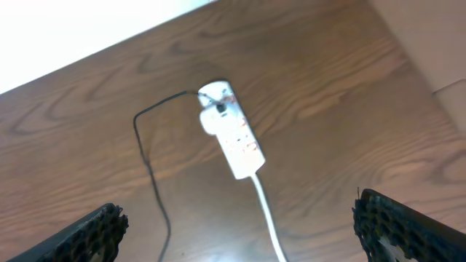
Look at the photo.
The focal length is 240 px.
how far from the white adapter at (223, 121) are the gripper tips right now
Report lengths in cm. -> ~36.4 cm
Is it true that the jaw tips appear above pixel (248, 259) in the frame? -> yes
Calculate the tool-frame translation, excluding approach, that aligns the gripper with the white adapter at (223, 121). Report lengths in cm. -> left 1.6 cm, down 10.2 cm
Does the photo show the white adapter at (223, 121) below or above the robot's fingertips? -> above
